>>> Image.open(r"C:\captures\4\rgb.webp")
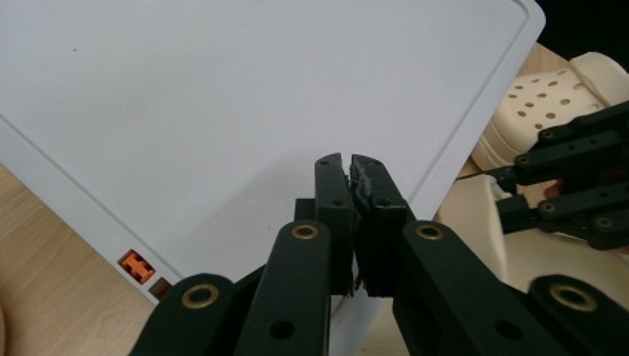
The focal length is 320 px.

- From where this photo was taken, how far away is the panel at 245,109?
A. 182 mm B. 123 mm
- B
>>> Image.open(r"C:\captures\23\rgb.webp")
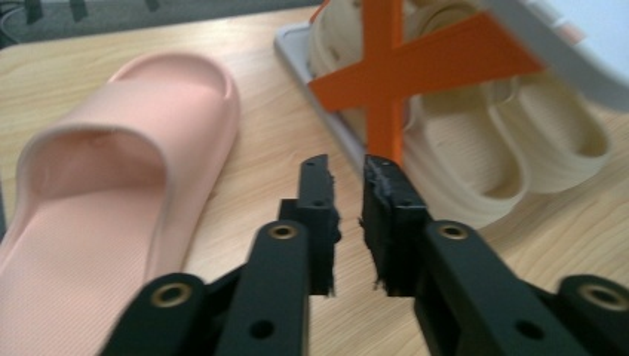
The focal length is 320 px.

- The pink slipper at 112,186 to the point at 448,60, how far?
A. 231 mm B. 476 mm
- A
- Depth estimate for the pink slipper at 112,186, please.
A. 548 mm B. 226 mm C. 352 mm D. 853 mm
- B
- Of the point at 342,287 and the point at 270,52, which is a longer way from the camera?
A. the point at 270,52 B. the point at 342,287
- A
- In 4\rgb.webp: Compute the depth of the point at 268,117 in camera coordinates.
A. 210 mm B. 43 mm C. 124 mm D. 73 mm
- C
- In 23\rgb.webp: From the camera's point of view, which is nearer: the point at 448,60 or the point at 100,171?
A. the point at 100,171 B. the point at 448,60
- B
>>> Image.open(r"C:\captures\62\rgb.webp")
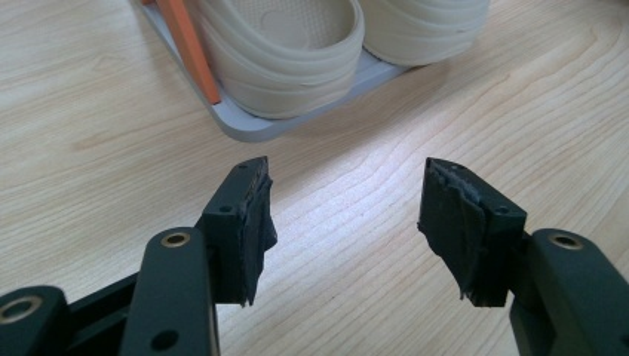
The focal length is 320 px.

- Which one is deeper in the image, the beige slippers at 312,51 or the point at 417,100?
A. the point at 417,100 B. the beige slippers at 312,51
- A
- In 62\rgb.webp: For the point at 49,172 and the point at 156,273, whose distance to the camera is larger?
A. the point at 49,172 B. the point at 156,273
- A
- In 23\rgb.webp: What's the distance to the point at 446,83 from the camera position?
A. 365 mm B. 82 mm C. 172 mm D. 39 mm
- C
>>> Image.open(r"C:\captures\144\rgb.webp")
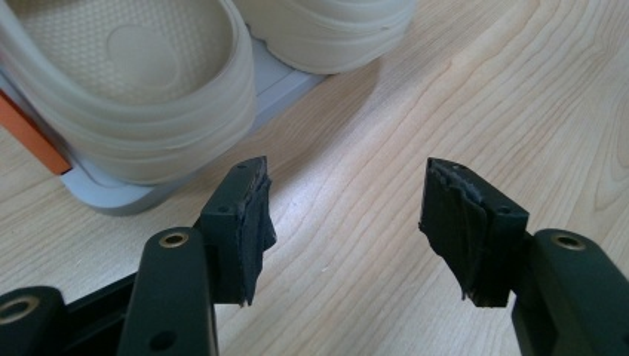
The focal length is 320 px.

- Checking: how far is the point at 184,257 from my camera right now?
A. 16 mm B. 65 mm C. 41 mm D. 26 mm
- B
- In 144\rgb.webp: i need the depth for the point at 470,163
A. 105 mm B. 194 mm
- B
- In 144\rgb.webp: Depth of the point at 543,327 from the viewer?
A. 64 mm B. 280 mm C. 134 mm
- A
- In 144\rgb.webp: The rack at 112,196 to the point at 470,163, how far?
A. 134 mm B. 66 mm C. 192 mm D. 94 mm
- C
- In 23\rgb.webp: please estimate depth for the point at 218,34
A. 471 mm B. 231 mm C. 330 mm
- C
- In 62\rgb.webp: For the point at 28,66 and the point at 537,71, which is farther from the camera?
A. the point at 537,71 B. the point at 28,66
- A
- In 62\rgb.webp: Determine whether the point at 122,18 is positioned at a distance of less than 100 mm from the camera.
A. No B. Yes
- A
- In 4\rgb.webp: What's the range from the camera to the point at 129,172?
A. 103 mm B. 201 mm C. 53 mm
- A
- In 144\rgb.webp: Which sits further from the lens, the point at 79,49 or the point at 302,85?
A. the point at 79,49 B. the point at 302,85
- B
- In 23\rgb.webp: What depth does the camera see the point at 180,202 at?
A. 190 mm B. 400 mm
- A
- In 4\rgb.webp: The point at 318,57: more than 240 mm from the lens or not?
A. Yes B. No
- B
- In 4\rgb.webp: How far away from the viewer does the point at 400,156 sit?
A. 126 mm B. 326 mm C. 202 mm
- A
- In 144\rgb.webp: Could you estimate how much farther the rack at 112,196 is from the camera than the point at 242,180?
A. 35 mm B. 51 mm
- B
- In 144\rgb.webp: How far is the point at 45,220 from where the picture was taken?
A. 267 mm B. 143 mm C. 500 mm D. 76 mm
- B
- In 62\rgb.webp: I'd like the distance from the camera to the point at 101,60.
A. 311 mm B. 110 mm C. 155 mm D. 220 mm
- D
